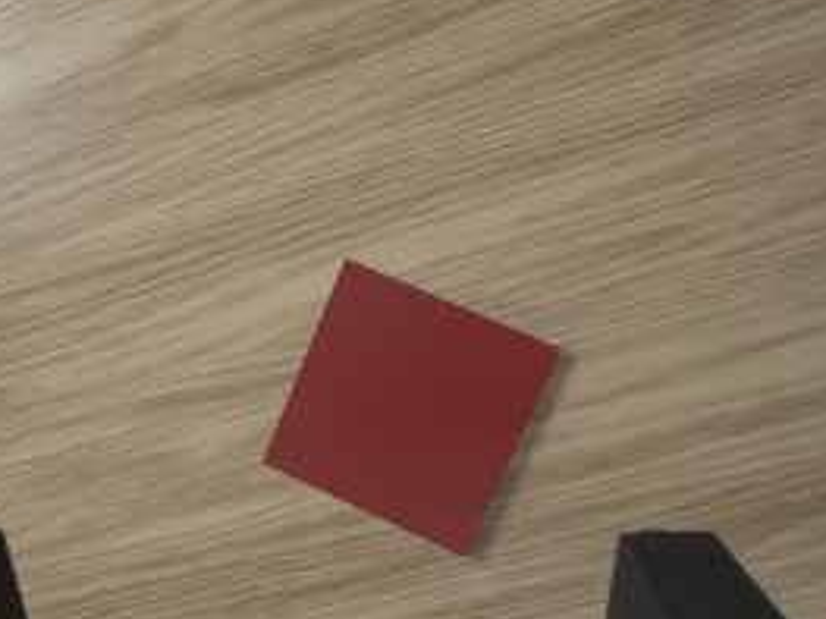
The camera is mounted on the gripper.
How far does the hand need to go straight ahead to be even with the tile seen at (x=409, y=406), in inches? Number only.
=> 3.9
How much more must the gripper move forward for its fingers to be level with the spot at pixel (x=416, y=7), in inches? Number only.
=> 5.3
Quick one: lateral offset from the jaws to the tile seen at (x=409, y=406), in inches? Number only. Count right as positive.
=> +0.6
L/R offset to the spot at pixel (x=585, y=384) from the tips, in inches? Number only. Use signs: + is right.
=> +2.4
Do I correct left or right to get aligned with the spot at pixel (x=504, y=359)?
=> right
